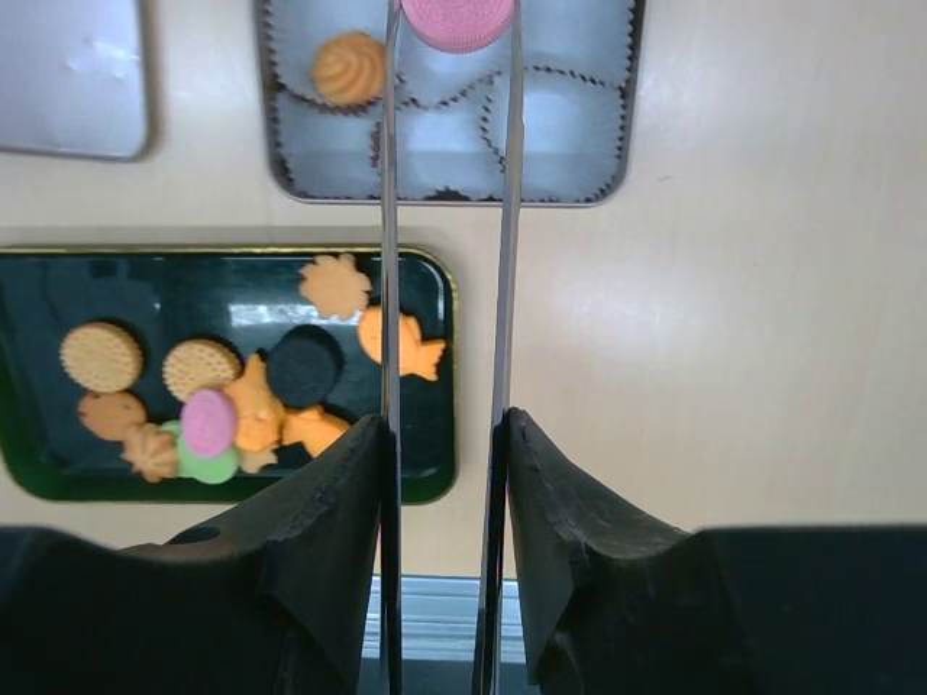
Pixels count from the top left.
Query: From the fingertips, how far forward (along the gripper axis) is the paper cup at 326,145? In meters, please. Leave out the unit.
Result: 0.198
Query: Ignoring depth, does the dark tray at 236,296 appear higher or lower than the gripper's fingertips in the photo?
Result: higher
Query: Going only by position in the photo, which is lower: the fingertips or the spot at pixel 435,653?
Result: the spot at pixel 435,653
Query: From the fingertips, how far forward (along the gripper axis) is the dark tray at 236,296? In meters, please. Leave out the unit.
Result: 0.179
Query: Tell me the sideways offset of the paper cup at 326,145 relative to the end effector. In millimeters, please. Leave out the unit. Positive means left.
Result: +68
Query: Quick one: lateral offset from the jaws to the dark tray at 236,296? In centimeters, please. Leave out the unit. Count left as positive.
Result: +13.9
